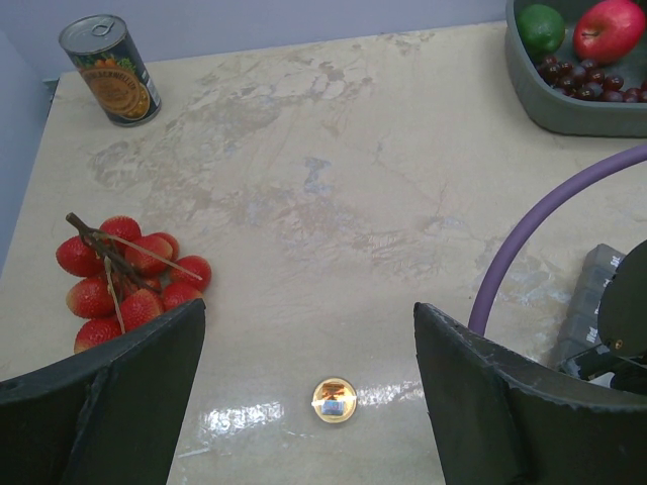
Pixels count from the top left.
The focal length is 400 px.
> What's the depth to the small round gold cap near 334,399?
That's 33.1cm.
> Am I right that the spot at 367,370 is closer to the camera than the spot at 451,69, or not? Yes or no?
Yes
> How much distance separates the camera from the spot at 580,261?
It's 40.4cm away.
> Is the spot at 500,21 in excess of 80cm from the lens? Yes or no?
No
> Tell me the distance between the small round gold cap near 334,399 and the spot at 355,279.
12.0cm or so.
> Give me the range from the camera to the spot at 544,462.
Roughly 6.1cm.
